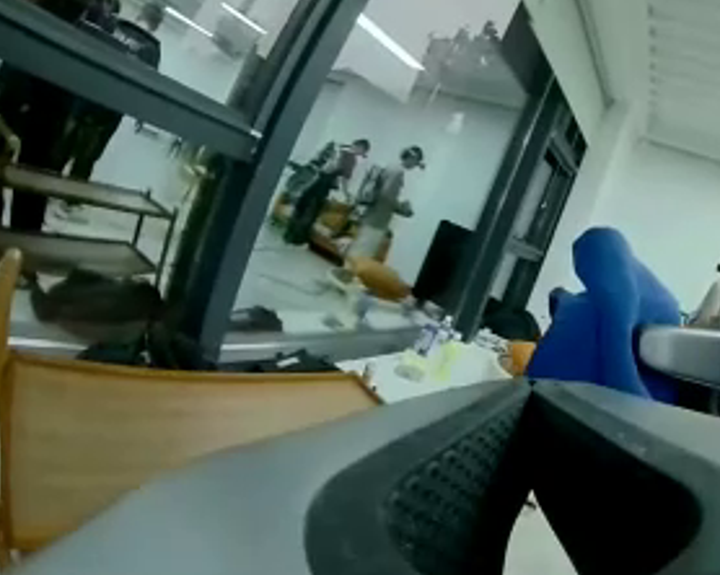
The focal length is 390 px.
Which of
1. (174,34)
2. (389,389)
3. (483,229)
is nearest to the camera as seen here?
(174,34)

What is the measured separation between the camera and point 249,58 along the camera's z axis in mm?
933

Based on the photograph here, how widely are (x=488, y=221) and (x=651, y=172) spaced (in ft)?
7.100

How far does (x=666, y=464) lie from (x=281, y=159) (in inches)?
42.34

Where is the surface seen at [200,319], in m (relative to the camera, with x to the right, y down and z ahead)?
(-0.422, 0.092, 1.115)

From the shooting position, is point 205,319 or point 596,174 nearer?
point 205,319

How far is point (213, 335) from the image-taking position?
3.722ft

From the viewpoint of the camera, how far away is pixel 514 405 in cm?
10.1

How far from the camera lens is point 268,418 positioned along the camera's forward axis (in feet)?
2.332

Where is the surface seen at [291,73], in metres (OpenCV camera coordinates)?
(-0.208, -0.532, 0.962)

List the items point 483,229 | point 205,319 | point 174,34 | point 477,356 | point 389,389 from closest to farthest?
point 174,34
point 205,319
point 389,389
point 477,356
point 483,229

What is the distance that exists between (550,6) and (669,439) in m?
2.103

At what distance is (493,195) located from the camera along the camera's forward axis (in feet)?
7.554

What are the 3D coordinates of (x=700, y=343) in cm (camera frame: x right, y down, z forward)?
(16.4, 3.8, 14.9)

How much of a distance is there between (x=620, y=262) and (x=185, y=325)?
1177 mm

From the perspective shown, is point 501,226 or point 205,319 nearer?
point 205,319

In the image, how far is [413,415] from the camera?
9.6 cm

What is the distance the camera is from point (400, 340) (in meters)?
1.999

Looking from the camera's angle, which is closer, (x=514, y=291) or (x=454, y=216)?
(x=454, y=216)

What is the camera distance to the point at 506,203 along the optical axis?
228.1 cm

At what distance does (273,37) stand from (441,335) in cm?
138.3

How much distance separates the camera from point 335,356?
5.482ft

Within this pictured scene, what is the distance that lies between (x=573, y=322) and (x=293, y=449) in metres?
0.158
